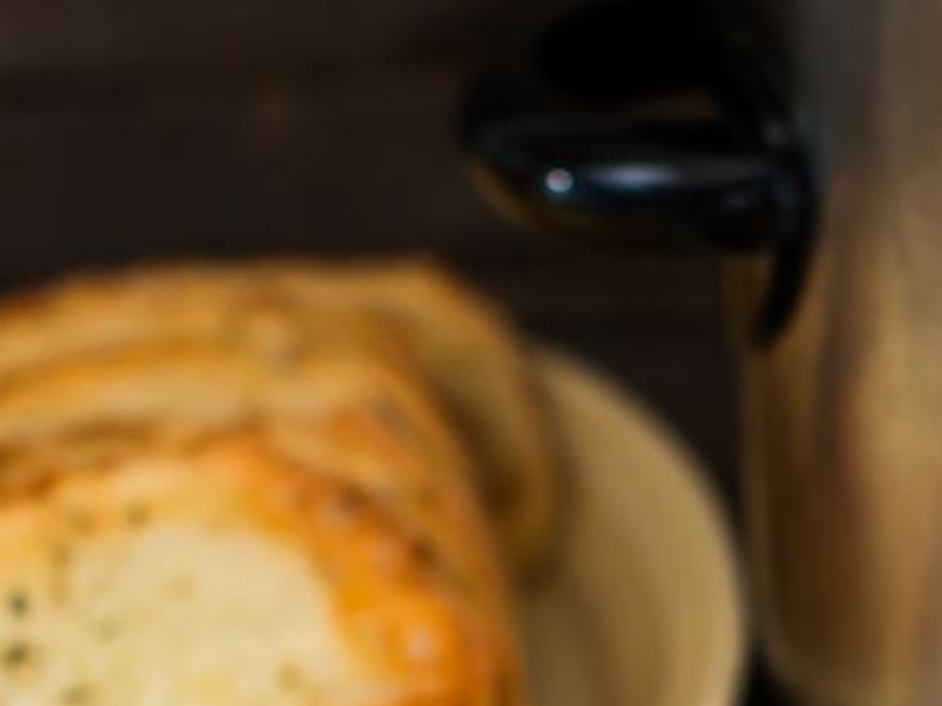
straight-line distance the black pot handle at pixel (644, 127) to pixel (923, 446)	0.07 metres
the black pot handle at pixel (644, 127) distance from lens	0.74 metres
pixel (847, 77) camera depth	0.72 metres
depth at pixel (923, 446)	0.73 metres
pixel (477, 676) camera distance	0.84 metres
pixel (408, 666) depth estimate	0.83 metres
